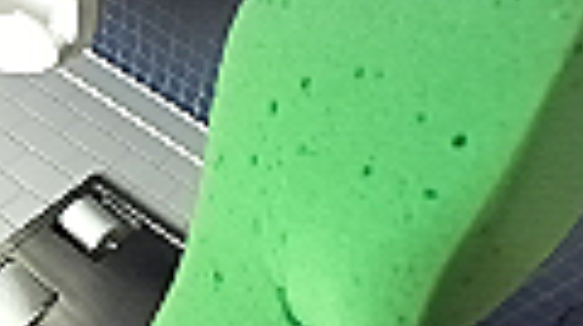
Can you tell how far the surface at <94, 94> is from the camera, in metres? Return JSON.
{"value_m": 1.129}
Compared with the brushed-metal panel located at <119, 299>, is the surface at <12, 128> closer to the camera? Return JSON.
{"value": false}
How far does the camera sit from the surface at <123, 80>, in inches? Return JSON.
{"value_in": 46.5}
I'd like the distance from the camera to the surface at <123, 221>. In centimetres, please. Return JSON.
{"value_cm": 91.2}
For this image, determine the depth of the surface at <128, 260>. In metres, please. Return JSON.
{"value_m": 0.859}
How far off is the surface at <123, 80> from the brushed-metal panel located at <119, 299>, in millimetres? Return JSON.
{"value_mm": 635}
